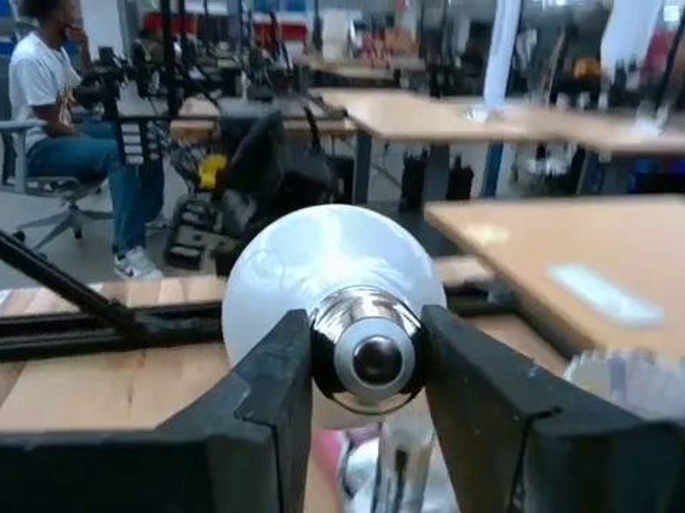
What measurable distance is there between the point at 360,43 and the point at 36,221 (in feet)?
8.555

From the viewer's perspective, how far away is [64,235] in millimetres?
2522

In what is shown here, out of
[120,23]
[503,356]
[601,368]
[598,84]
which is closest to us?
[503,356]

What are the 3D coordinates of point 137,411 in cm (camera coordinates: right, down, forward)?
(-19.7, 14.9, 43.2)

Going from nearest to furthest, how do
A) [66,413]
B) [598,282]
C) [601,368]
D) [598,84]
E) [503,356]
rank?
[503,356]
[601,368]
[66,413]
[598,282]
[598,84]

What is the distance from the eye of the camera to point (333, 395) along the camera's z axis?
9.3cm

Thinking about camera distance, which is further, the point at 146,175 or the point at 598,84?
the point at 598,84

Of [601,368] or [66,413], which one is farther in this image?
[66,413]

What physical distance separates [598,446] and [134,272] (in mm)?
2300

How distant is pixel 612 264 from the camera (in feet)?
2.883

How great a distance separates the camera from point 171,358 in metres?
0.507

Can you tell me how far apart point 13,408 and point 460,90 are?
380.4cm

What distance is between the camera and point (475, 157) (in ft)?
9.724

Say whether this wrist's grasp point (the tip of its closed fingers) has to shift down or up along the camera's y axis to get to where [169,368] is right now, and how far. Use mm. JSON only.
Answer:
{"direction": "down", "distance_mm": 103}

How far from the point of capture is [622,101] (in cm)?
313.1

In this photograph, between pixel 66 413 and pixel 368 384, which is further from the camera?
pixel 66 413

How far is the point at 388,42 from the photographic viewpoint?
3650 mm

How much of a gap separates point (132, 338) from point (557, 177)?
3.096 m

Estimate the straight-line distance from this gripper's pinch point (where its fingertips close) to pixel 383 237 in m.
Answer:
0.033

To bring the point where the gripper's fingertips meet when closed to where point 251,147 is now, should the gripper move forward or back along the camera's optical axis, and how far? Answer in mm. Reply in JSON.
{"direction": "forward", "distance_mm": 284}

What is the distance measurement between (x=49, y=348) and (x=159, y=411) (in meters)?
0.163

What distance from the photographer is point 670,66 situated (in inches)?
117.54

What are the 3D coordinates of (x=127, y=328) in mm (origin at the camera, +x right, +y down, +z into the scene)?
(-247, 83, 516)

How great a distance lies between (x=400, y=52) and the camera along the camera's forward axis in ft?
12.112

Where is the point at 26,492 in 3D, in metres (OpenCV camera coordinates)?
(-0.024, 0.018, 0.033)

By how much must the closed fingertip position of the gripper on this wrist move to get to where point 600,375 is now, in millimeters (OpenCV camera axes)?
(195, 74, 256)

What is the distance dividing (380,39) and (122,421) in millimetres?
3761
